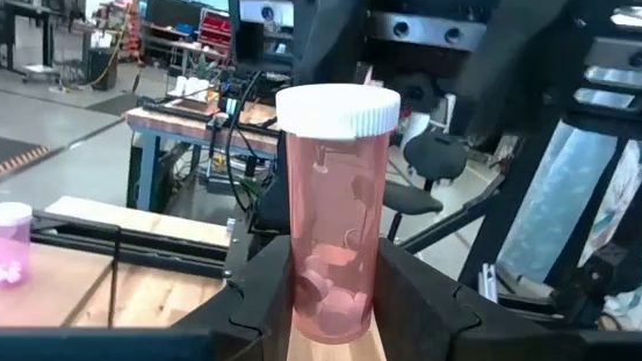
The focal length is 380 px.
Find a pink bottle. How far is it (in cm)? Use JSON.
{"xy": [7, 215], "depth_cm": 27.9}
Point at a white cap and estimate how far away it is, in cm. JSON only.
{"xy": [327, 112], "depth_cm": 7.4}
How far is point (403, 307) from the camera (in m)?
0.078
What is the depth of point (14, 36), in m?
4.683
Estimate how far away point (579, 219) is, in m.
2.479
